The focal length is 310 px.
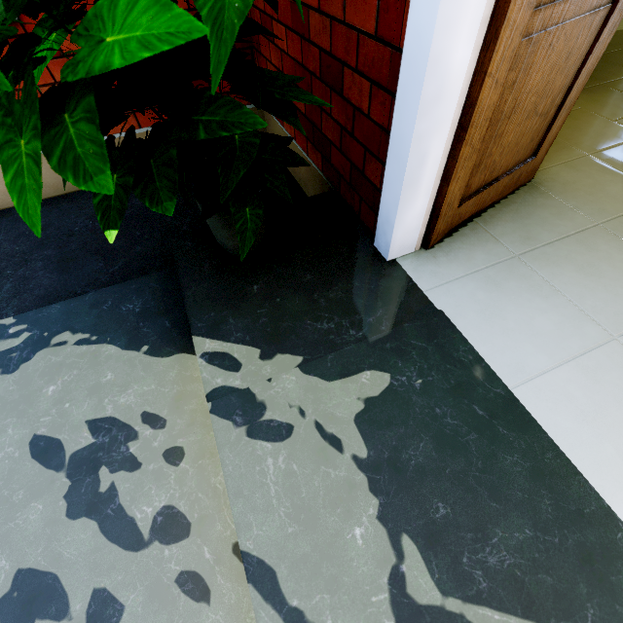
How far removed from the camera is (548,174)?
1.85m

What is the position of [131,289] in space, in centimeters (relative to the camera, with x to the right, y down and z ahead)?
(-100, -12, 174)

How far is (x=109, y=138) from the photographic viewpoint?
0.89 meters

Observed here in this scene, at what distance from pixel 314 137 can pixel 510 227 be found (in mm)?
1216

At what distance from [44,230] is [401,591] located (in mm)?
3024

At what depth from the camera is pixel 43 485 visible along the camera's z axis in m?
1.17

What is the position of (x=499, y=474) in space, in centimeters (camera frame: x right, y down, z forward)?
(57, 49, 94)

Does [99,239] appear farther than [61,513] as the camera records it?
Yes

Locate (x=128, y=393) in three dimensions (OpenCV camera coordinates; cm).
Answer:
(-81, 36, 137)

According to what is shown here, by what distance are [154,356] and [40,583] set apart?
0.82m

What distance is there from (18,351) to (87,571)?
1088 mm

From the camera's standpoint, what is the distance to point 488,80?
972 mm

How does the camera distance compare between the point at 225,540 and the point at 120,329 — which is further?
the point at 120,329

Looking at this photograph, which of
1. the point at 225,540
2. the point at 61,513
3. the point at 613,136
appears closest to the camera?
the point at 225,540

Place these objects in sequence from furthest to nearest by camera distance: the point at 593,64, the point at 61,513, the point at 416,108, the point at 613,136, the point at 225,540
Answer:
1. the point at 613,136
2. the point at 593,64
3. the point at 61,513
4. the point at 225,540
5. the point at 416,108

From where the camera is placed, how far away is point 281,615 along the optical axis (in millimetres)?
782

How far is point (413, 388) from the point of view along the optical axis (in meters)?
1.11

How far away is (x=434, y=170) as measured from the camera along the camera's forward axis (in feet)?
3.89

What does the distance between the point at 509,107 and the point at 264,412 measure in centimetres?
146

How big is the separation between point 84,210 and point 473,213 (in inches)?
110

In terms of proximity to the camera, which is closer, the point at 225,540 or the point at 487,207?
the point at 225,540

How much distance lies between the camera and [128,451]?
4.02 ft

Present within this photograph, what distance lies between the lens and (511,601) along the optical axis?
0.78 m
